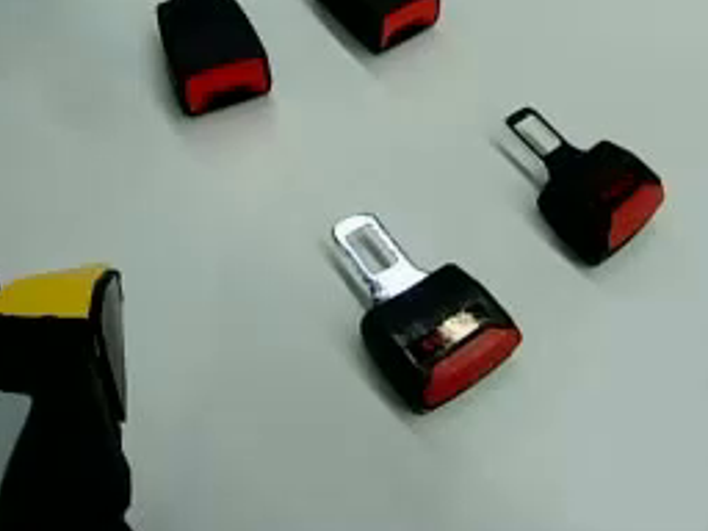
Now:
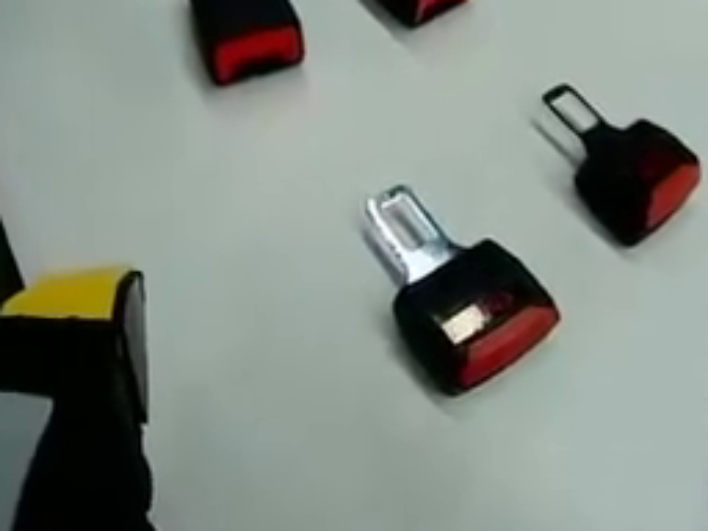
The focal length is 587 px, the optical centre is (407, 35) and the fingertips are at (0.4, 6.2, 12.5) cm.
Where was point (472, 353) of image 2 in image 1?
[437, 373]
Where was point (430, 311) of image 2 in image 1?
[395, 332]
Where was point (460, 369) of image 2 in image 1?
[425, 388]
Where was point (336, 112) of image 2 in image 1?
[304, 140]
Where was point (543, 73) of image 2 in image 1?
[507, 96]
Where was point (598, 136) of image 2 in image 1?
[561, 159]
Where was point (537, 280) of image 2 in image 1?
[499, 303]
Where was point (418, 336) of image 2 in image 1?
[385, 356]
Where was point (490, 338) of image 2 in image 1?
[455, 358]
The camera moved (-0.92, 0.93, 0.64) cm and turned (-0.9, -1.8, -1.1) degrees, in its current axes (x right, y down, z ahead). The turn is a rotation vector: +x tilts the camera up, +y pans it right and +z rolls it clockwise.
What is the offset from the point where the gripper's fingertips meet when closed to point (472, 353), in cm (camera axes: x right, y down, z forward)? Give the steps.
In image 1: (437, 373)
Lens distortion: too large to triangulate
Depth ≈ 18.6 cm
Right of the camera ≈ 2.3 cm
Down from the camera ≈ 11.3 cm
Offset = (right, down, depth) − fingertips = (2.3, 11.3, 18.6) − (0.4, 6.2, 12.5) = (1.9, 5.1, 6.1) cm
Between the fingers? no
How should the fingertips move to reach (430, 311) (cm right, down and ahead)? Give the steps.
In image 1: (395, 332)
Lens distortion: too large to triangulate
Depth ≈ 19.7 cm
Right of the camera ≈ 0.8 cm
Down from the camera ≈ 10.0 cm
Offset = (right, down, depth) − fingertips = (0.8, 10.0, 19.7) − (0.4, 6.2, 12.5) = (0.4, 3.8, 7.2) cm
Between the fingers? no
